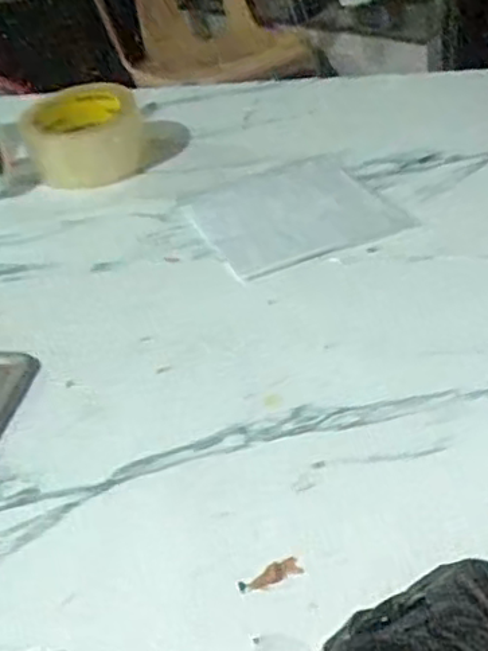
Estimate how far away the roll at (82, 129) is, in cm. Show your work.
Edge pixels: (20, 134), (145, 134)
Real size: about 10.9 cm
Size in pixels = 145 - 20 = 125 px
Focal length: about 780 px
Depth = focal length * real size / size in pixels = 780 * 10.9 / 125 = 68.0 cm
